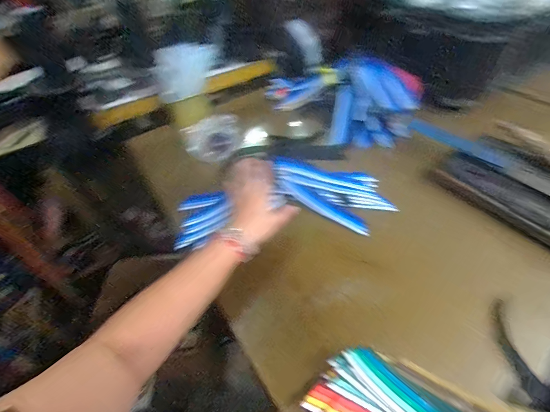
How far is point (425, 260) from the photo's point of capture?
573mm

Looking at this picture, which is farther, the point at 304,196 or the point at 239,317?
the point at 304,196

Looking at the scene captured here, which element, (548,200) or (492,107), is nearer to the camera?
(548,200)

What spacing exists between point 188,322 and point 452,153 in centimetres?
54.4

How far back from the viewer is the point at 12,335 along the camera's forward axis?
61.7cm

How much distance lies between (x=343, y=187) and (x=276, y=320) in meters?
0.277

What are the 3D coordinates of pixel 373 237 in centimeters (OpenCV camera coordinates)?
(20.3, 6.5, 62.9)

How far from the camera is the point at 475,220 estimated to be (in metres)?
0.540

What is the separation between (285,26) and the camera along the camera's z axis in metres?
0.918

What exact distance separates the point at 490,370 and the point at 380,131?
0.507 meters

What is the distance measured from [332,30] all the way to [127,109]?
62.3 centimetres

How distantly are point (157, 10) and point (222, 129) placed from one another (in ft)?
1.855

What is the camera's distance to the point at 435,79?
2.607ft

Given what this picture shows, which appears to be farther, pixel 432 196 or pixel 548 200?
pixel 432 196

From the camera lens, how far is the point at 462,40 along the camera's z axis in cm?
72.9

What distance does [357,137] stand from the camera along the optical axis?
2.355 feet

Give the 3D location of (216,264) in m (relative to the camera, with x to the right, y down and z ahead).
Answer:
(-0.079, 0.078, 0.411)

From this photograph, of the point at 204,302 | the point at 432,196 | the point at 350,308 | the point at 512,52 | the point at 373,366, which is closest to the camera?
the point at 373,366

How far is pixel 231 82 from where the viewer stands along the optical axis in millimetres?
937

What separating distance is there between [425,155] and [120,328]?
0.584 metres

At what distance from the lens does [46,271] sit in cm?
65.4

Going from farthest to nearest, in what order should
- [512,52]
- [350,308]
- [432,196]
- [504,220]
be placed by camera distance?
[512,52] → [432,196] → [504,220] → [350,308]

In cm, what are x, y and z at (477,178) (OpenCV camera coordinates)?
(36.2, -4.9, 54.6)
